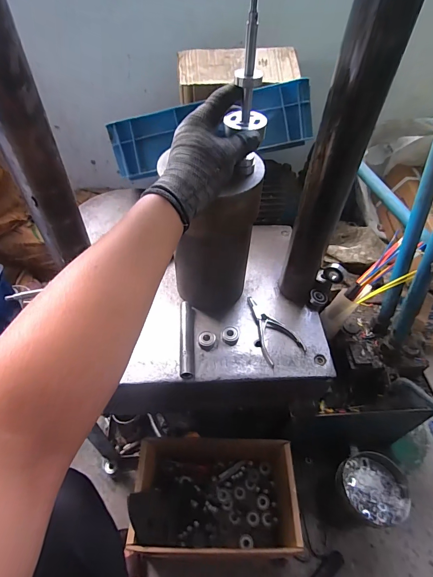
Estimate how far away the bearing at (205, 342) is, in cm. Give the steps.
Edges: (206, 331), (206, 351)
Real span across the line of sight ≈ 3.3 cm
Span in the image = 351 - 331 = 20 px
Focal length ≈ 330 px
Distance = focal length × real span / span in the image = 330 × 3.3 / 20 = 54.5 cm
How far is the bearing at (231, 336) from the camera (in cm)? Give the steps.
Edges: (230, 326), (230, 346)
Real span across the line of sight ≈ 3.5 cm
Span in the image = 346 - 326 = 20 px
Distance = focal length × real span / span in the image = 330 × 3.5 / 20 = 57.8 cm
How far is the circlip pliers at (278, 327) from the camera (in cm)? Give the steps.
Edges: (247, 297), (306, 352)
Real span across the line of sight ≈ 14.0 cm
Span in the image = √((306 - 247)² + (352 - 297)²) = 81 px
Distance = focal length × real span / span in the image = 330 × 14.0 / 81 = 57.0 cm
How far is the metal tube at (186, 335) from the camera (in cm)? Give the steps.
Edges: (187, 302), (187, 379)
Real span across the line of sight ≈ 13.0 cm
Span in the image = 379 - 302 = 77 px
Distance = focal length × real span / span in the image = 330 × 13.0 / 77 = 55.7 cm
